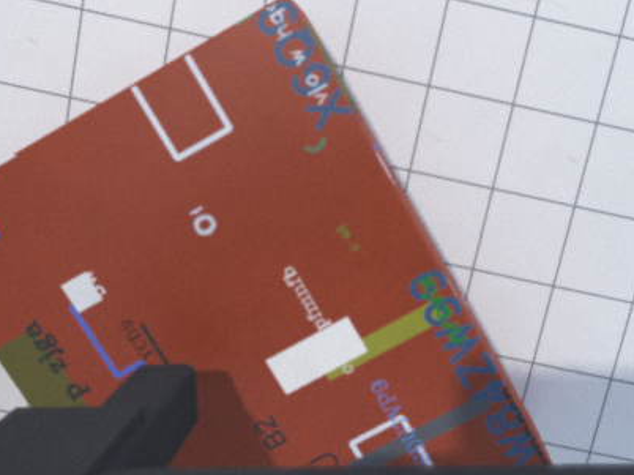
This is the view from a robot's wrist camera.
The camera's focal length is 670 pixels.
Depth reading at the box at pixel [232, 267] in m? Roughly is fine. 0.17
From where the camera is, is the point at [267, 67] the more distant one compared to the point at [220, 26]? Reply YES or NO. NO
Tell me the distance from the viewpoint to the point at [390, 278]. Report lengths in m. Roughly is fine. 0.17
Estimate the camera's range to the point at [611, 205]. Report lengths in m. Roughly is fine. 0.19
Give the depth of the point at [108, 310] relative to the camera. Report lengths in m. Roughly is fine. 0.17
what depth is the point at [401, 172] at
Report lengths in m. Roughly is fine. 0.20
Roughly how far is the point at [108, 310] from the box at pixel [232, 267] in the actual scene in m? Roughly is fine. 0.03
